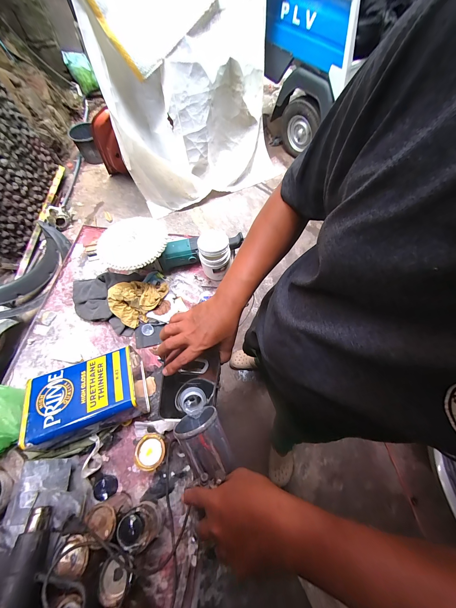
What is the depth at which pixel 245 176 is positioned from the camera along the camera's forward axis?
2.09 m

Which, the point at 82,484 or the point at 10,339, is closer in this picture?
the point at 82,484

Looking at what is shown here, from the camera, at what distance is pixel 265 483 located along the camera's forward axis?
0.928ft

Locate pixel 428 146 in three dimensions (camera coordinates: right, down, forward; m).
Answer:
(0.147, -0.116, 0.167)

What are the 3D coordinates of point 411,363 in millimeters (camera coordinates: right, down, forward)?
(162, 52, 200)

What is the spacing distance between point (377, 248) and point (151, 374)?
0.65 m

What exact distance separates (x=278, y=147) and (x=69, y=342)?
2584mm

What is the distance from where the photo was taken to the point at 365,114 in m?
0.20

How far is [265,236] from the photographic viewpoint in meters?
0.39

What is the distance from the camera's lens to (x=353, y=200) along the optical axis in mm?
224

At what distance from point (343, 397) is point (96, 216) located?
7.312 ft

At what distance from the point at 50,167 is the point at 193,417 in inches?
100.89

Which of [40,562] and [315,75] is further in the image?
[315,75]

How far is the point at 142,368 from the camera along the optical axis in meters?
0.67

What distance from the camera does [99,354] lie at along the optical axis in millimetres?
697

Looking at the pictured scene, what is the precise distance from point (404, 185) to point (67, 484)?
0.82 metres

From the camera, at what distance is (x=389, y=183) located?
0.19 meters

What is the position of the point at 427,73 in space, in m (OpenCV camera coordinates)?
(0.145, -0.167, 0.165)

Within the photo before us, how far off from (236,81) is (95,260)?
1544 millimetres

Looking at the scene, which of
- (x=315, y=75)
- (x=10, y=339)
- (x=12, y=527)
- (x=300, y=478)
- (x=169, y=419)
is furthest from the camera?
(x=315, y=75)

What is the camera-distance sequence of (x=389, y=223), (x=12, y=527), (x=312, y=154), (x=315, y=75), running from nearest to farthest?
(x=389, y=223) → (x=312, y=154) → (x=12, y=527) → (x=315, y=75)

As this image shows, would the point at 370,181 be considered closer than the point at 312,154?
Yes

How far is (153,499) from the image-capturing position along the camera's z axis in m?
0.55
